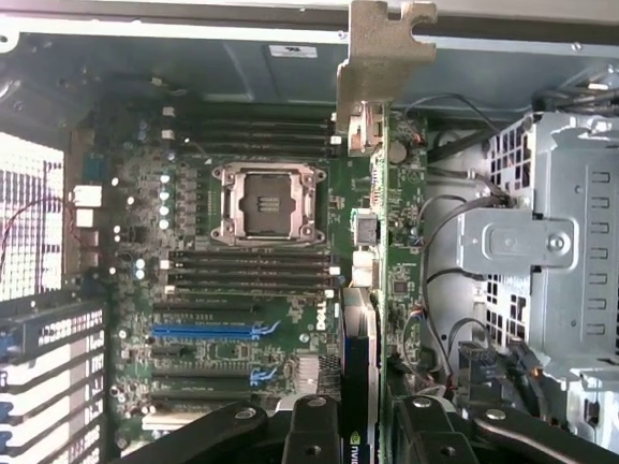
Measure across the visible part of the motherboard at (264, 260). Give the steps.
Physical size ≈ 28.2 cm
Edge pixels: (108, 278), (418, 244)
Apparent size = √((418 − 108)² + (278 − 244)²) = 312 px
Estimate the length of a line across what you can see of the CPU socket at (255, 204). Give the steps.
Physical size ≈ 8.4 cm
Edge pixels: (222, 204), (315, 205)
Apparent size = √((315 − 222)² + (205 − 204)²) = 93 px
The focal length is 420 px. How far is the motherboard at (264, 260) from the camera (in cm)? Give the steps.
Distance = focal length × physical size ÷ apparent size = 420 × 28.2 ÷ 312 = 38.0 cm
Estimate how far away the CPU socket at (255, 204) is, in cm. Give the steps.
Distance = focal length × physical size ÷ apparent size = 420 × 8.4 ÷ 93 = 37.9 cm
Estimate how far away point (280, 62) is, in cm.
29.4
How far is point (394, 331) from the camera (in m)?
0.39
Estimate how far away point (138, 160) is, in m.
0.38
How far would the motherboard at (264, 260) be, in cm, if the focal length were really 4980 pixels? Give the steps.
Distance = focal length × physical size ÷ apparent size = 4980 × 28.2 ÷ 312 = 450.1 cm
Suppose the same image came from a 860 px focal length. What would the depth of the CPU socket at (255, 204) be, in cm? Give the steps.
Distance = focal length × physical size ÷ apparent size = 860 × 8.4 ÷ 93 = 77.7 cm
